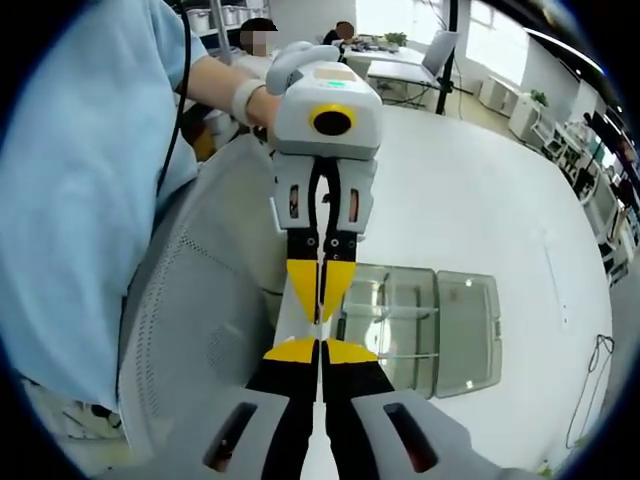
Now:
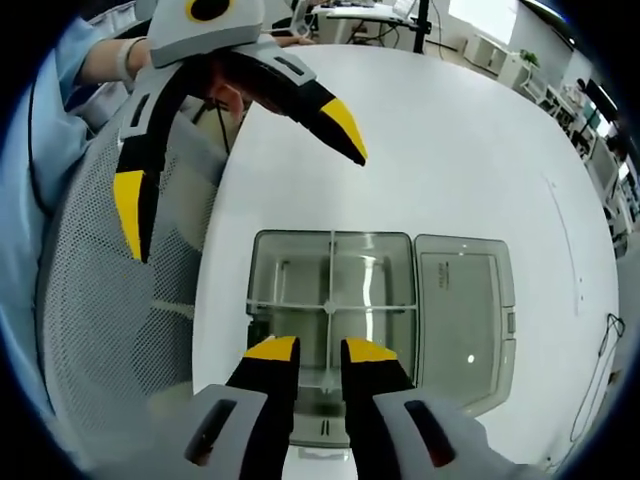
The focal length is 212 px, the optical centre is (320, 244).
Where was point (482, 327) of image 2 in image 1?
[479, 331]
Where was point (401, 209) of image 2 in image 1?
[427, 254]
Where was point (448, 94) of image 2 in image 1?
[465, 157]
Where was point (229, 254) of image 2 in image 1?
hidden
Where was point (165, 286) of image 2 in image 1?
[247, 296]
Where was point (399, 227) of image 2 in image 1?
[426, 263]
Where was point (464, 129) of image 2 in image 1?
[475, 191]
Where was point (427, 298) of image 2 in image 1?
[443, 310]
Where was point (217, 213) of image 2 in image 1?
hidden
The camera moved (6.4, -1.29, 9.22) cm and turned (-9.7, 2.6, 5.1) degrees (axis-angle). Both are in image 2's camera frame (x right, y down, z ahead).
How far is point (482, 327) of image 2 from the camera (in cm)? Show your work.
In image 1: (479, 331)
Lens distortion: too large to triangulate
Depth by eye ≈ 13.3 cm
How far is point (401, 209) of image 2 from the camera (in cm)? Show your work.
In image 1: (427, 254)
Lens distortion: too large to triangulate
Depth by eye ≈ 20.3 cm
